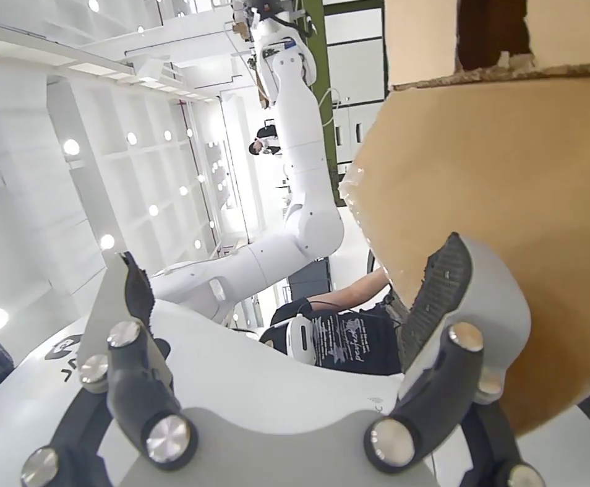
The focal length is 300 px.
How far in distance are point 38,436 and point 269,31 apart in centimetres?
59.4

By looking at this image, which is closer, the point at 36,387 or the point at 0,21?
the point at 36,387

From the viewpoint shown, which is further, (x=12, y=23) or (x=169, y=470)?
(x=12, y=23)

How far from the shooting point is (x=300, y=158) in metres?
0.538

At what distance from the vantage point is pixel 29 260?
12.866 feet

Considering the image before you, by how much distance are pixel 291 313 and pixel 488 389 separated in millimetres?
959

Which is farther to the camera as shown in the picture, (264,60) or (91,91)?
(91,91)

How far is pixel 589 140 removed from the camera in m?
0.112

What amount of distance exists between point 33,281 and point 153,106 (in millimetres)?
4288

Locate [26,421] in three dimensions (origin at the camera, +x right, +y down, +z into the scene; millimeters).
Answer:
(-205, 136, 208)

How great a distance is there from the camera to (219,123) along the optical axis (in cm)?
717.4

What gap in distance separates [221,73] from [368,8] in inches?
263.74

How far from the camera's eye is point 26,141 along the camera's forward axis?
152.73 inches

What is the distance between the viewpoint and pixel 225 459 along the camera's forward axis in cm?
5.6

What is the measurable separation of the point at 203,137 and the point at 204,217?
2.040m

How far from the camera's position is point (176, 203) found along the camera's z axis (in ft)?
22.411

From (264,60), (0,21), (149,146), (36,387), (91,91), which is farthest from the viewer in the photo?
(149,146)

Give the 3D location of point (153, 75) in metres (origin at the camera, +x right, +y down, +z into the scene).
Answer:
(-2.834, -3.320, 5.592)

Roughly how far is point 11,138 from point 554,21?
5525mm

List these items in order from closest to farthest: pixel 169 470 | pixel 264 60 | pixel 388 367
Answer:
pixel 169 470
pixel 264 60
pixel 388 367

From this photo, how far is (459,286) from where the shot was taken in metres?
0.083

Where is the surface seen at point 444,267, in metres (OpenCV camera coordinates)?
(0.047, 0.007, 0.093)

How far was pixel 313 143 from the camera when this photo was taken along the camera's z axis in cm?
53.5
